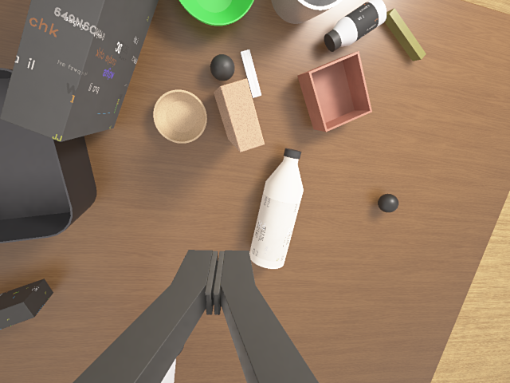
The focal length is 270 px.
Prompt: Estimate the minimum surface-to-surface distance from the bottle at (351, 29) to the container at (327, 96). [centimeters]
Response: 1.3 cm

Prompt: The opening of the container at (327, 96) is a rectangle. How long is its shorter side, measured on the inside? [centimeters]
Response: 8.2 cm

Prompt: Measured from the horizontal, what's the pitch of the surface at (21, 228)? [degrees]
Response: 90°

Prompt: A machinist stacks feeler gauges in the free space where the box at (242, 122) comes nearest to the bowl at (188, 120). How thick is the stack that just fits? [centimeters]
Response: 2.2 cm

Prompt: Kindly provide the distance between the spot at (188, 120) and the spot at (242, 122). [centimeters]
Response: 16.5 cm

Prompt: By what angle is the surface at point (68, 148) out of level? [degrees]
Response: 90°

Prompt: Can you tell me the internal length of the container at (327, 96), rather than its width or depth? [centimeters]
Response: 9.4 cm

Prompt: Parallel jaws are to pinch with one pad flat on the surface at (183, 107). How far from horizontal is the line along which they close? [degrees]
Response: 90°

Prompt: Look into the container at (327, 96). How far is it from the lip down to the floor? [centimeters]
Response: 5.0 cm

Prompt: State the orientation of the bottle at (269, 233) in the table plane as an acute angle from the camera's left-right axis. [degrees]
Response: 78°

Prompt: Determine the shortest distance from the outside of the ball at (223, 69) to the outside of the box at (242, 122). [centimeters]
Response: 1.1 cm

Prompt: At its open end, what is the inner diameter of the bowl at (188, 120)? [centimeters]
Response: 7.8 cm

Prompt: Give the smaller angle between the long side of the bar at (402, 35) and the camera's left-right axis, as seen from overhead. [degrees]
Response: 42°

